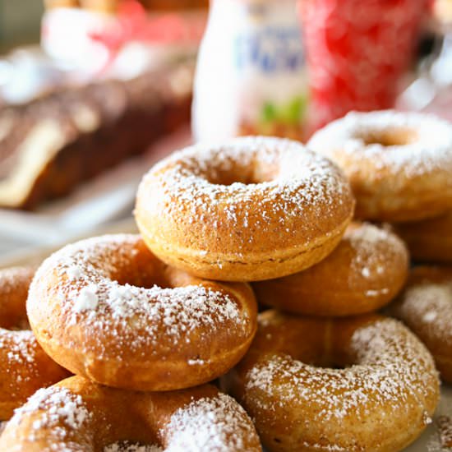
> What's the camera's distance to the donut near 137,316 in cm? Reply in plain English.
Looks like 27.9 cm.
> Are the camera and the spot at pixel 298,230 less than 20 cm apart?
no
> Estimate the distance from the camera to the spot at pixel 243,142. [cm] Reply in plain English.
Around 34.8 cm.
> How far off is the spot at pixel 286,209 from whoever took this picture in cm? Reply in plain English.
29.8 cm from the camera.
> Tell me the distance from the viewpoint to the spot at pixel 384,357. [cm] Reply in plain English.
Close to 31.7 cm.
> Straight-line distance, the spot at pixel 384,357 to the donut near 137,316 in cm? Reply in plain English.
About 9.5 cm.
